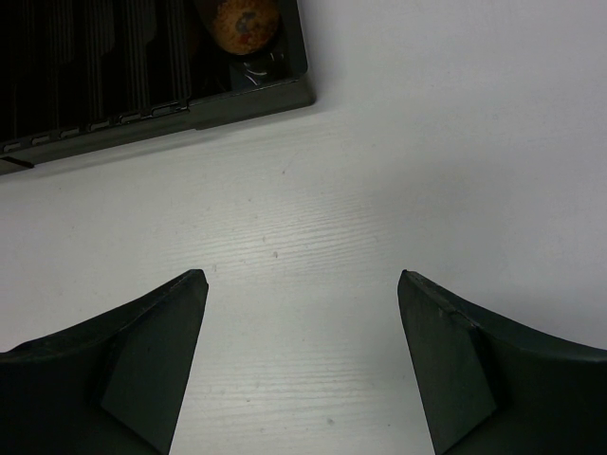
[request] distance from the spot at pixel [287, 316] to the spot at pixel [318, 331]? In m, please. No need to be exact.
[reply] Around 0.03 metres, point to point.
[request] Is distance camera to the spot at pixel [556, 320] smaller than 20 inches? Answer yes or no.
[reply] Yes.
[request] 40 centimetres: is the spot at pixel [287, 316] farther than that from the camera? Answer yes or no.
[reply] No.
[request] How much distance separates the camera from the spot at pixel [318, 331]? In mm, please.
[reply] It's 286 millimetres away.
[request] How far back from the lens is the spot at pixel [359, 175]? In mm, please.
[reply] The spot at pixel [359, 175] sits about 296 millimetres away.
